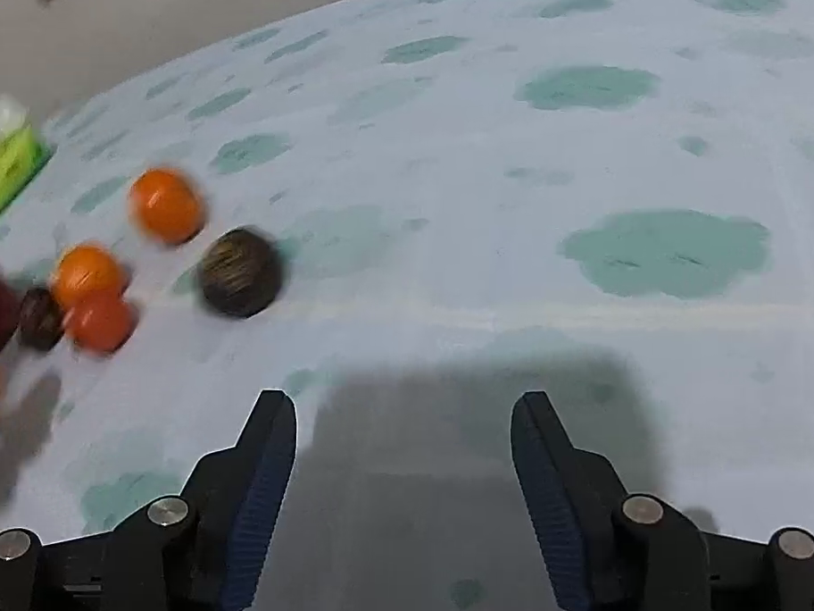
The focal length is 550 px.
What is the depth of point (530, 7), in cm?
37.1
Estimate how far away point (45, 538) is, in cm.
16.0
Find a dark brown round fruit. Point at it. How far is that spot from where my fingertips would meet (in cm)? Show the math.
Where the fingertips would meet: at (404, 416), depth ≈ 12.9 cm
Dark brown round fruit: at (242, 272), depth ≈ 20.6 cm
Ahead = object depth - fingertip depth = 20.6 - 12.9 = 7.7 cm
Right of the fingertips ≈ -6.2 cm
Down from the fingertips ≈ -3.4 cm
Straight-line distance = √(ahead² + right² + down²) = √(7.7² + (-6.2)² + (-3.4)²) = 10.5 cm
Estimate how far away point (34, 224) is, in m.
0.420
